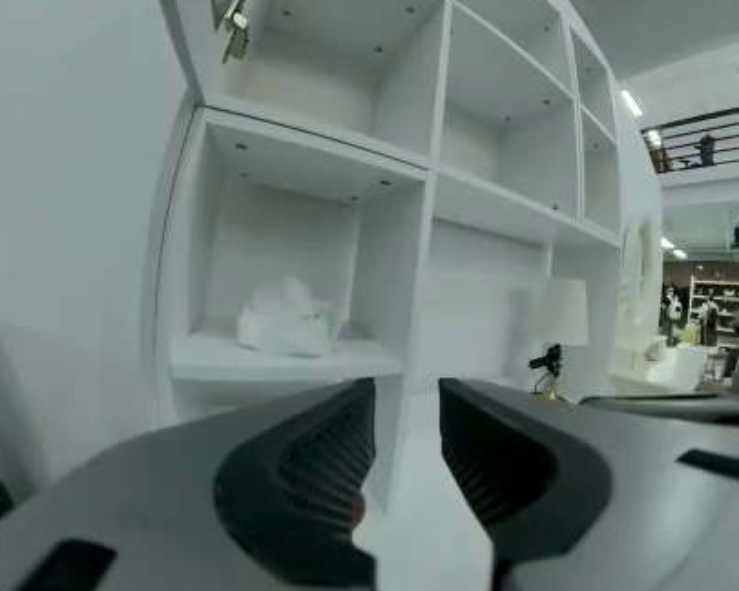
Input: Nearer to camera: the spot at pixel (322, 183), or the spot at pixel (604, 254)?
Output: spot at pixel (322, 183)
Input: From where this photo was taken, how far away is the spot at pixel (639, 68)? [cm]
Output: 229.4
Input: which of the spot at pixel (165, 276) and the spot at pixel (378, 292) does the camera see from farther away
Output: spot at pixel (378, 292)
